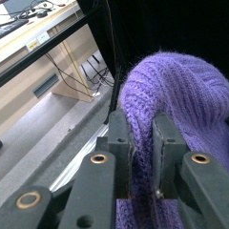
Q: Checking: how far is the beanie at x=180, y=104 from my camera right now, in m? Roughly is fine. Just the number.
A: 0.13
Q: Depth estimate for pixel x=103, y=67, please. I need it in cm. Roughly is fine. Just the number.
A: 211
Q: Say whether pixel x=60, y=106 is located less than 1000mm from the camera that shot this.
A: no
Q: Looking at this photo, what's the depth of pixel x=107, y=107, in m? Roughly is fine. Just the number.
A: 1.64
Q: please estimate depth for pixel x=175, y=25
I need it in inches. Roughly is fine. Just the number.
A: 51
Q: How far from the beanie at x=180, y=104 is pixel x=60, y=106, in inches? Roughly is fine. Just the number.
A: 71
